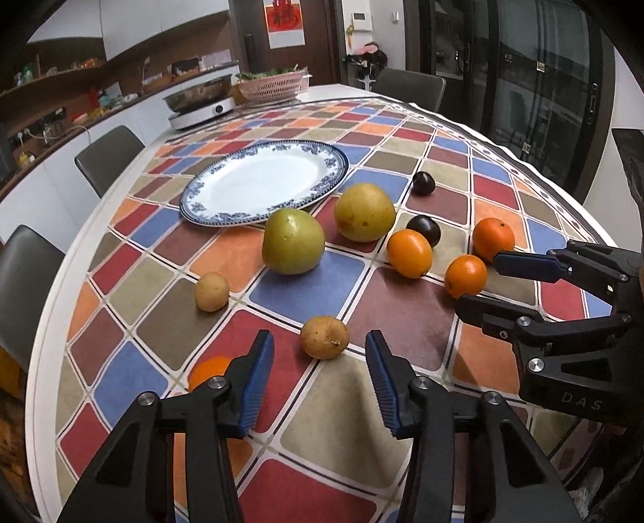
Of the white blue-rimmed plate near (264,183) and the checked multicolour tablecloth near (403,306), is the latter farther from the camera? no
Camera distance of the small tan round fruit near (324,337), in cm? roughly 12.8 cm
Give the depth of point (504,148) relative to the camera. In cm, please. roughly 37.0 cm
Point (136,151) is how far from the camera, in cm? roughly 71.9 cm
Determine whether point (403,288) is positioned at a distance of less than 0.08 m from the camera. no
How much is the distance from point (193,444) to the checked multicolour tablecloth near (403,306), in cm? roughly 14.8 cm
